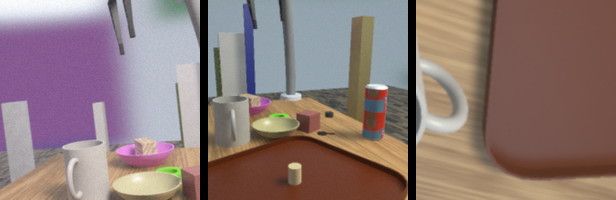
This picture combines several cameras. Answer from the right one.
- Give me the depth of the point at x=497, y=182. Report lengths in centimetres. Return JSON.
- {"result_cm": 51.2}
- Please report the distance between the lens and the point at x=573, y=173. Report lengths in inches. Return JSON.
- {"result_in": 20.0}
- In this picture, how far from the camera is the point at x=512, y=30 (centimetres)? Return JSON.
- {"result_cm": 41.9}
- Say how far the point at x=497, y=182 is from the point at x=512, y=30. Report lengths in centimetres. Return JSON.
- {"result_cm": 15.2}
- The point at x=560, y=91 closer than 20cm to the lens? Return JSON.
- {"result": false}
